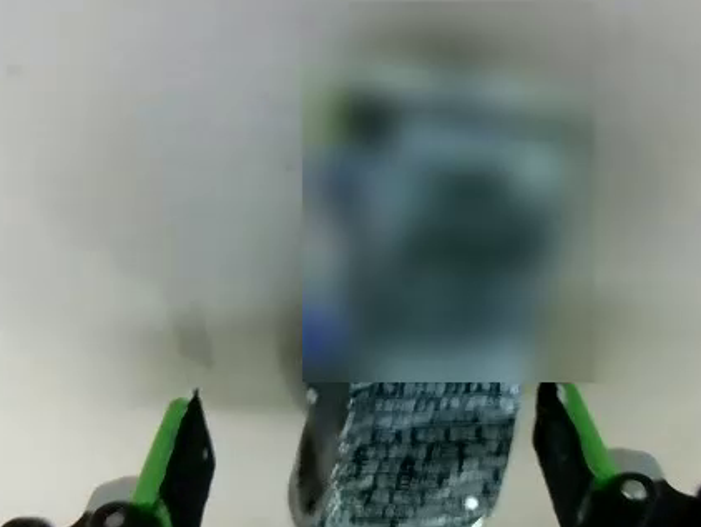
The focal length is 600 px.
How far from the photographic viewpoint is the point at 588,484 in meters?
0.10

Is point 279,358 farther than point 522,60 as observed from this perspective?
Yes

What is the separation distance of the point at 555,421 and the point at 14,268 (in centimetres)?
14.9

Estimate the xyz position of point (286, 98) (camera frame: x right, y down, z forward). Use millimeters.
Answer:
(-15, -38, 137)

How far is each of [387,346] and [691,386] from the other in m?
0.11

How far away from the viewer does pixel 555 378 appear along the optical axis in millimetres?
163

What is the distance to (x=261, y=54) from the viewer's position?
0.438 feet

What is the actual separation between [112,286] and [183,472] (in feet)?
0.20

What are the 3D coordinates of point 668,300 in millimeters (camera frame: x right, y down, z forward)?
(88, 10, 152)

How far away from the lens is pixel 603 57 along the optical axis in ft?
0.43

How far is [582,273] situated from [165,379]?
0.12 meters

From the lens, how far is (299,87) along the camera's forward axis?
136mm

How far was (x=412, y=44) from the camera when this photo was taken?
0.431 feet

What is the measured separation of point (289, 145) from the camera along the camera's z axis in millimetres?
141

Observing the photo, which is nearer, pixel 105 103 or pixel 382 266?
pixel 382 266

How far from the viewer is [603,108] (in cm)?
13.4

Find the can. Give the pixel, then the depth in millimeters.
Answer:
[399,492], 122 millimeters

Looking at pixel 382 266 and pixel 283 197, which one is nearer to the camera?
pixel 382 266
